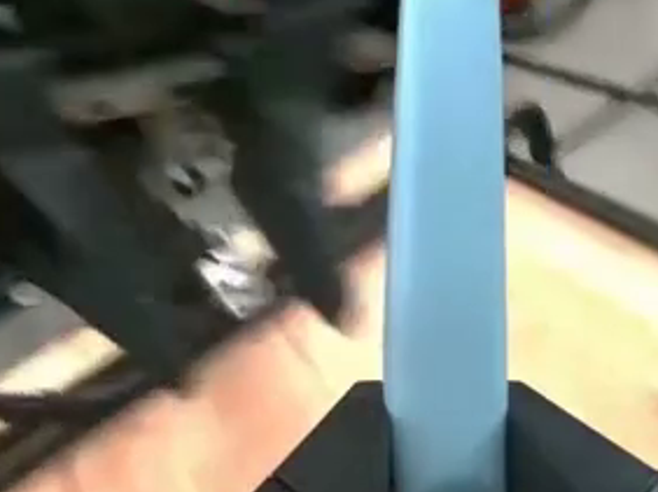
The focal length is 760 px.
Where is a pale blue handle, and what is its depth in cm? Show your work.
Location: (444, 266)
Edge pixels: (390, 197), (502, 197)
Apparent size = 502 - 390 = 112 px
Actual size: about 1.4 cm
Depth = focal length * actual size / apparent size = 760 * 1.4 / 112 = 9.5 cm
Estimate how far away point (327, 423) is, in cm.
9.0
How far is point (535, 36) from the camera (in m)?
3.10
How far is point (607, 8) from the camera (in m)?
3.05
